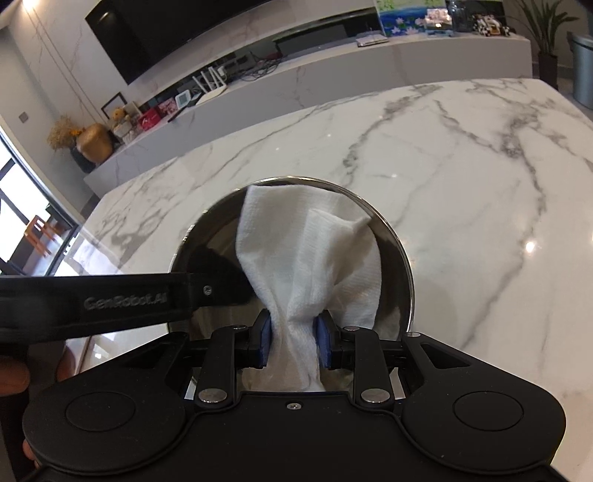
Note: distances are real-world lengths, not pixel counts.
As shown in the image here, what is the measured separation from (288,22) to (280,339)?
166.1 centimetres

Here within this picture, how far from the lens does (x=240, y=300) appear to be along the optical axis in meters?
0.152

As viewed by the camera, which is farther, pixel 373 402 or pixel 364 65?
pixel 364 65

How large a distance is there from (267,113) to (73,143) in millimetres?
1972

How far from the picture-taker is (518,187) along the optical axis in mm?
201

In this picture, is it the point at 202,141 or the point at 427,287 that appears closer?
the point at 427,287

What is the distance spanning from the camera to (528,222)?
0.583 ft

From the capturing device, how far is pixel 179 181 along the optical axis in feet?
1.604

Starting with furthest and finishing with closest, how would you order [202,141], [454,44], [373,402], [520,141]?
1. [202,141]
2. [454,44]
3. [520,141]
4. [373,402]

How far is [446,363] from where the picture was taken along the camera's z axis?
7.3cm

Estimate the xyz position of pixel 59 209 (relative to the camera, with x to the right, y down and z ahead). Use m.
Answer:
(-2.430, -0.416, 2.063)

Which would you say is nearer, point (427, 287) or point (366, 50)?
point (427, 287)

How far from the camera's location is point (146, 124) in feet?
5.545

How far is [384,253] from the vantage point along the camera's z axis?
0.133m

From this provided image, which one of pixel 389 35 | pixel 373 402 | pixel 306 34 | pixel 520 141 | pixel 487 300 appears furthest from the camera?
pixel 306 34

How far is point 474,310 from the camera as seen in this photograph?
0.531 feet

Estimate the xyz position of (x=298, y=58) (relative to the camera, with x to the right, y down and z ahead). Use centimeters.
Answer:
(1.6, -107.3, 129.2)

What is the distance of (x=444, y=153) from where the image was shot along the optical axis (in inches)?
10.52

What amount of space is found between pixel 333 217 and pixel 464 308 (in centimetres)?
12.2

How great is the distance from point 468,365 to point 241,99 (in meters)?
1.586

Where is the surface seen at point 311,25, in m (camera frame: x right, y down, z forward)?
(0.089, -1.265, 1.188)

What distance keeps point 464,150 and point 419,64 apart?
117.1 cm

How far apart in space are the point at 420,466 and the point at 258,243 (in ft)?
0.390
